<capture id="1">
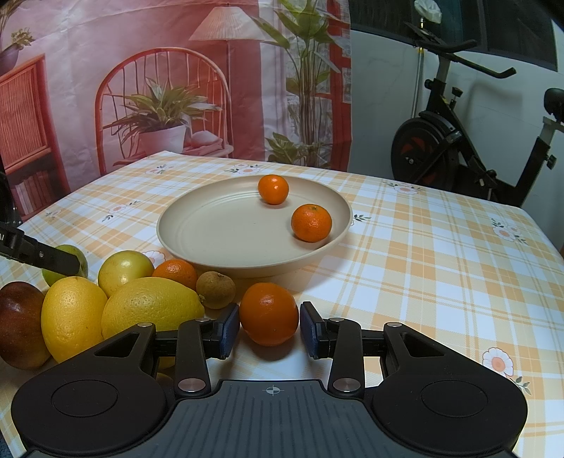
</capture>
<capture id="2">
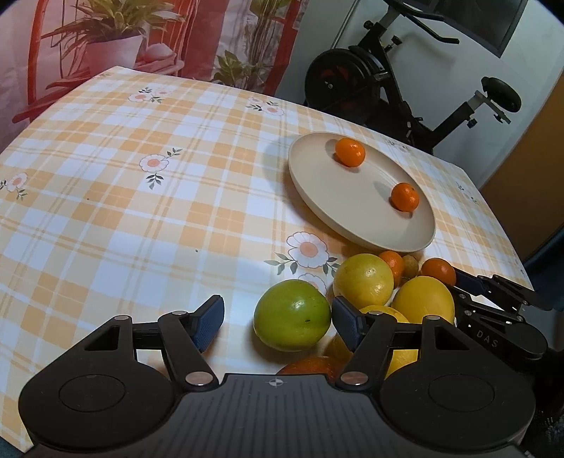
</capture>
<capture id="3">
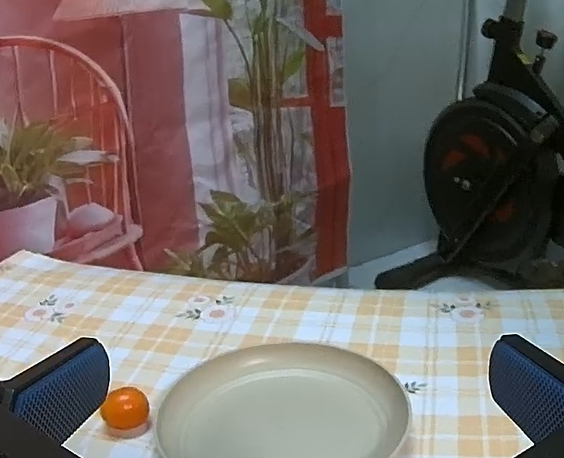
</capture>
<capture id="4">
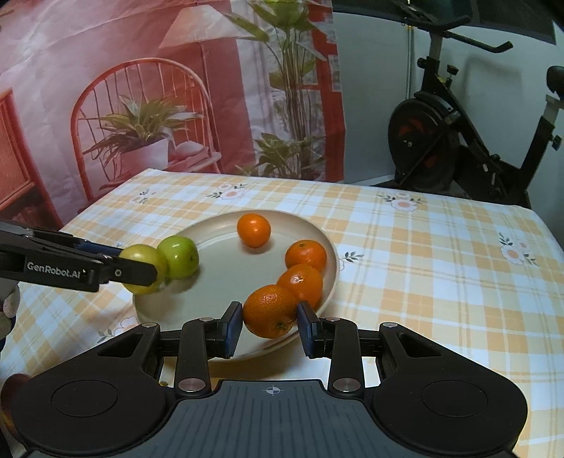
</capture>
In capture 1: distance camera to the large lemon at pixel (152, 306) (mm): 124
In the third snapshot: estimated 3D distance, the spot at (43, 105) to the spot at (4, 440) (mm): 824
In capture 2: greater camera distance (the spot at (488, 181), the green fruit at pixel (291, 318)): spot at (488, 181)
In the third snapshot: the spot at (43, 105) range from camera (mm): 803
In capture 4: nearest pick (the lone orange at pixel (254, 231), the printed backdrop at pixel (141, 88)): lone orange
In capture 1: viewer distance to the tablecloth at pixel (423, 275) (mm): 201
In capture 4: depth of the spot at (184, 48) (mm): 531
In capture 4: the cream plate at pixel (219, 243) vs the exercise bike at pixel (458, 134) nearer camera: cream plate
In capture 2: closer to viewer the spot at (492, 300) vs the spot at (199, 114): spot at (492, 300)
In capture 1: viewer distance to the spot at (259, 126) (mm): 800
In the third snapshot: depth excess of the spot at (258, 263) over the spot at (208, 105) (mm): 162
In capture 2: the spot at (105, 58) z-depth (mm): 372
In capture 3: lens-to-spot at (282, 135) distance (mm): 1127
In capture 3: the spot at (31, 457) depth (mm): 68
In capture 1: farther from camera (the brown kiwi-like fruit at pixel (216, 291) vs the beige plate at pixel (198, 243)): beige plate
